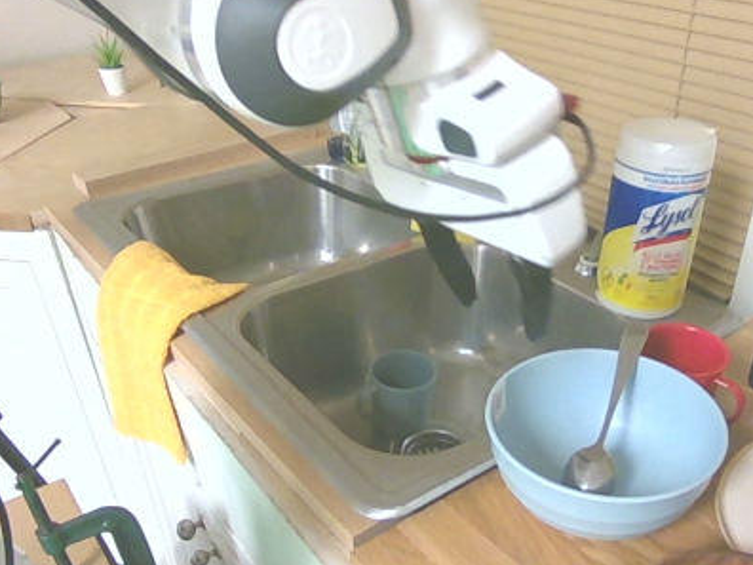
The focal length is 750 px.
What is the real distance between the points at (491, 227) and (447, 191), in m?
0.04
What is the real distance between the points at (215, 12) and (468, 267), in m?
0.30
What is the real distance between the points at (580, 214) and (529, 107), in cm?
7.1
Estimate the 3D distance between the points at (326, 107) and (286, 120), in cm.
2.2
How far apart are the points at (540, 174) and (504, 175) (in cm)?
2.1
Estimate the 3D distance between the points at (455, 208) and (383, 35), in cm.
15.7
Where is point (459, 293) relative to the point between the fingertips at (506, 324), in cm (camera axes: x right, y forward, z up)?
-3.8, 0.9, 2.6
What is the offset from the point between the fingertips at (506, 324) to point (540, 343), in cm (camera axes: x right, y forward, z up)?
2.2, -4.1, -1.8
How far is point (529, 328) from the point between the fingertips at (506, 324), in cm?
5.2
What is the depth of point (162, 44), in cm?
43.2
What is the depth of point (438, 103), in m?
0.44
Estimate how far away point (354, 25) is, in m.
0.37
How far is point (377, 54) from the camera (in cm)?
38.3
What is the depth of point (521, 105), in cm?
43.3
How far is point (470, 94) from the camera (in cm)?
44.1
